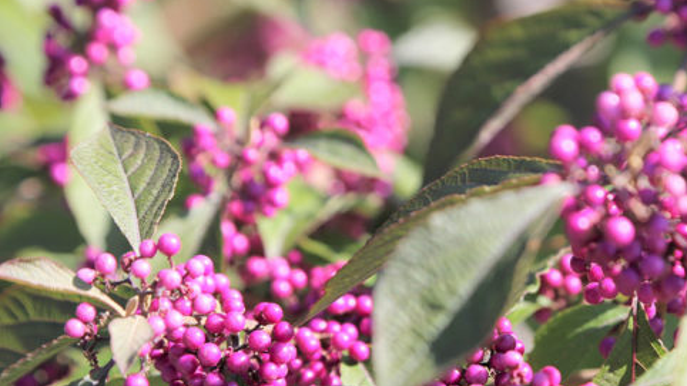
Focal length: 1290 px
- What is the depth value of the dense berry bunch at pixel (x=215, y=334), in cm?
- Its depth is about 18.5 cm.
